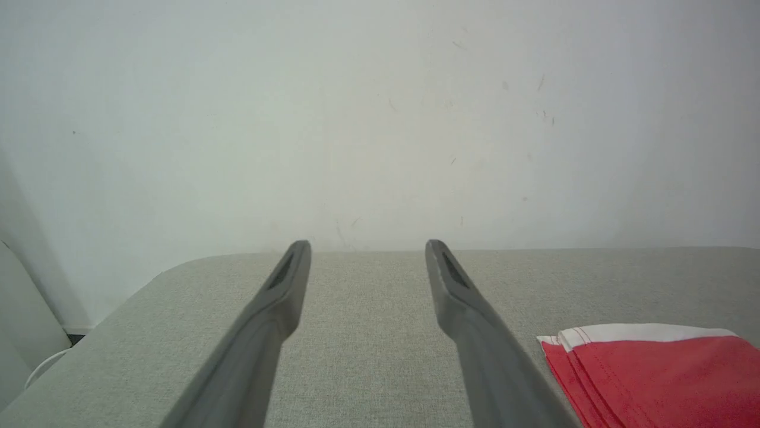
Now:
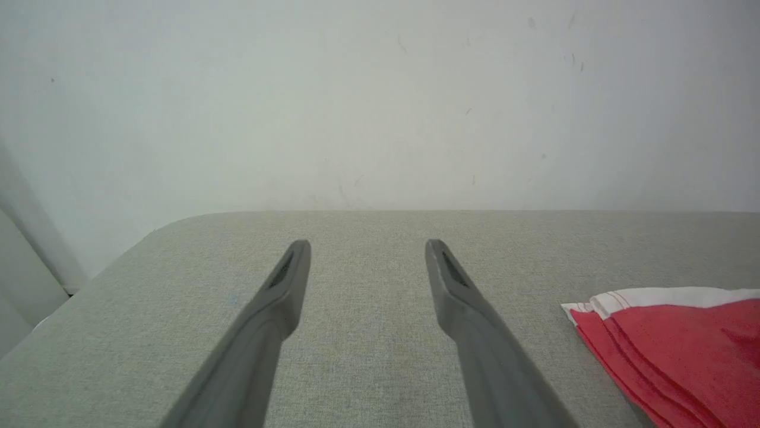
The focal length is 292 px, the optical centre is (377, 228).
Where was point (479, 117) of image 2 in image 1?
[464, 165]
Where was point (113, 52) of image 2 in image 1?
[134, 109]
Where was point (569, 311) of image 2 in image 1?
[541, 343]
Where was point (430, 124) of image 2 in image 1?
[420, 172]
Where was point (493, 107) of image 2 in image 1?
[476, 157]
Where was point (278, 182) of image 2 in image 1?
[280, 225]
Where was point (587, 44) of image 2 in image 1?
[555, 102]
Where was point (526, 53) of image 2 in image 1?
[502, 111]
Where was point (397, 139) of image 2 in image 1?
[390, 185]
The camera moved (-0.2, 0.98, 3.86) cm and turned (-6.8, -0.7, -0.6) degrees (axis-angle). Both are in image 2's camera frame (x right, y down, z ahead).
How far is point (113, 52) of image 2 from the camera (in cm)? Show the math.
Same point in image 1: (134, 109)
Lens distortion: too large to triangulate
Estimated depth: about 48.9 cm
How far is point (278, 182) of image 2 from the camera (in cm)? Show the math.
Same point in image 1: (280, 225)
Lens distortion: small
With the camera's turn undone = (280, 225) rotated by (6.8, 0.7, 0.6) degrees = (283, 189)
Disparity in y = 189 - 182 = 7 px, too small to triangulate
Estimated depth: about 60.7 cm
